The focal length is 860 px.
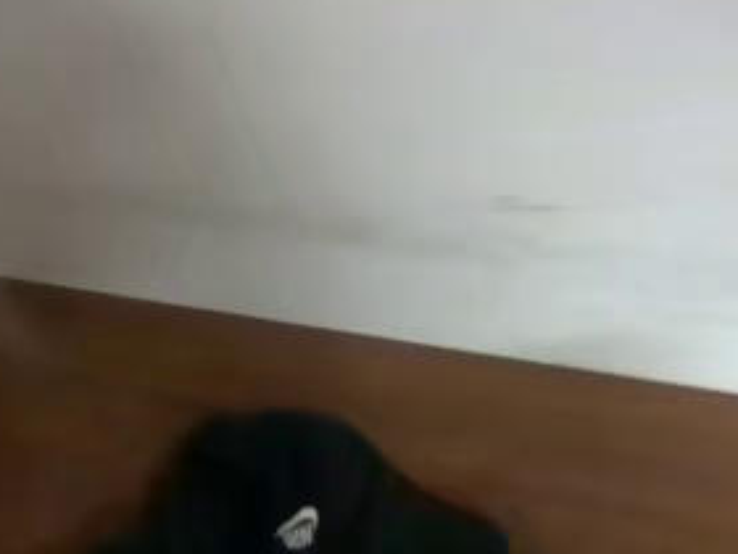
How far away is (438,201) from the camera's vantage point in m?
0.553

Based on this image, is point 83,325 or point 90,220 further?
point 83,325

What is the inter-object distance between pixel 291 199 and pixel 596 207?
0.207 metres

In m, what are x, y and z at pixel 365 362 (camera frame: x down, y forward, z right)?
(0.069, 0.685, -0.003)

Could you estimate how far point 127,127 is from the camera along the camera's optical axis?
23.04 inches

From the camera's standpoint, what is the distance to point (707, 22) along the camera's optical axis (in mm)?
403

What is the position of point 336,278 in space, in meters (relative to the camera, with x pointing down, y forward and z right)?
(0.002, 0.652, -0.025)

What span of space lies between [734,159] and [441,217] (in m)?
0.184

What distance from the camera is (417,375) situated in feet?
2.197

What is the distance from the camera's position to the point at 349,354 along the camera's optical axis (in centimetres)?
69.2

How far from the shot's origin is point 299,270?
660mm

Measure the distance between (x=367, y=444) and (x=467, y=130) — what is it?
244mm

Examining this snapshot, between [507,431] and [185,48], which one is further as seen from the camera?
[507,431]

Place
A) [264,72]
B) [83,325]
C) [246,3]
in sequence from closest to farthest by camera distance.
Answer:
[246,3], [264,72], [83,325]

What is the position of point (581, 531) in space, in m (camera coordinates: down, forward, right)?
(0.174, 0.571, 0.145)

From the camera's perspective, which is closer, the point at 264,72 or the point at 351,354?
the point at 264,72

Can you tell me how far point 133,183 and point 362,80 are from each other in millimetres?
222

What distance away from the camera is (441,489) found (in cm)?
60.6

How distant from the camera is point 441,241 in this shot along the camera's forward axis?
0.583 meters

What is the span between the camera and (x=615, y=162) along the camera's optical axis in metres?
0.484

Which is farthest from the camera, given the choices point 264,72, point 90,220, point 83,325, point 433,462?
point 83,325

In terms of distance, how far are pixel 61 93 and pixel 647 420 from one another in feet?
1.528

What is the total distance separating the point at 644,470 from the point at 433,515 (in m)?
0.154
